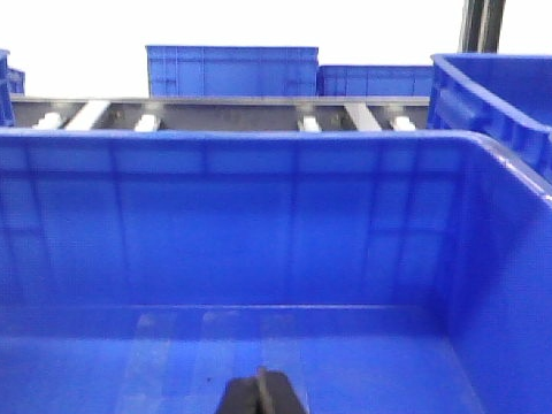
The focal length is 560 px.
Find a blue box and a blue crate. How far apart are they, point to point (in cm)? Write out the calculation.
Blue box: at (336, 79), depth ≈ 179.4 cm
Blue crate: at (179, 69), depth ≈ 144.7 cm
Difference in the image plane ≈ 46.0 cm
Depth difference = 179.4 − 144.7 = 34.7 cm
Distance = √(difference in the image plane² + depth difference²) = √(46.0² + 34.7²) = 57.6 cm
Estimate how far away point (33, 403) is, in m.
0.407
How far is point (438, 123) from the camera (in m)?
0.682
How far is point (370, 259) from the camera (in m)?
0.482
